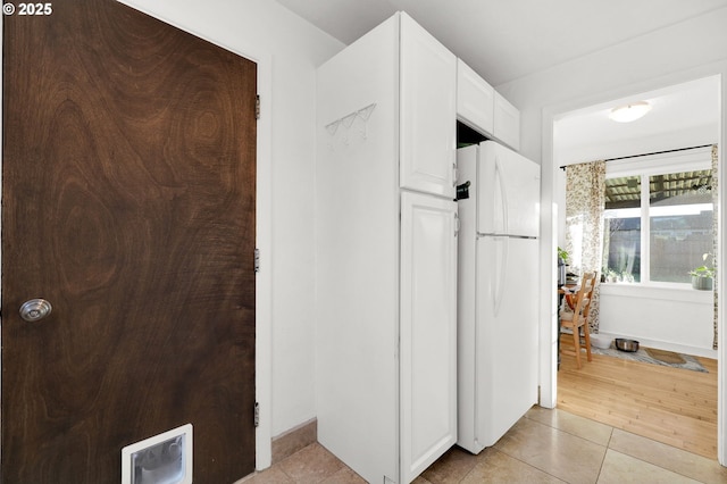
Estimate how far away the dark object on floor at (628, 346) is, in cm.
385.7
